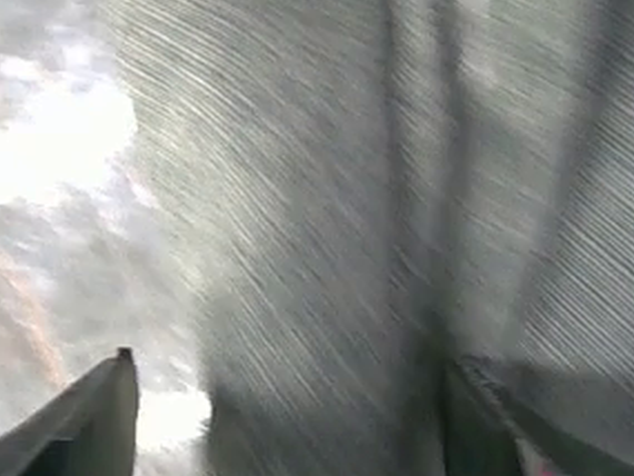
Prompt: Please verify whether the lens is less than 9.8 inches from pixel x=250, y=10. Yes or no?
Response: Yes

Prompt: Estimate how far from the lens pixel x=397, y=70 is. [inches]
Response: Close to 5.6 inches.

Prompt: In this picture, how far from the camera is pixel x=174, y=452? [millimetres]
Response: Roughly 204 millimetres from the viewpoint.

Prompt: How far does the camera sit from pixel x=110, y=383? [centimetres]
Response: 13.0 centimetres or so.

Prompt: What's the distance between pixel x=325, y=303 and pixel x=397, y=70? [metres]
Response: About 0.040 metres apart.

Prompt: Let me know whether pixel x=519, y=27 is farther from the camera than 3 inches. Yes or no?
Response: Yes

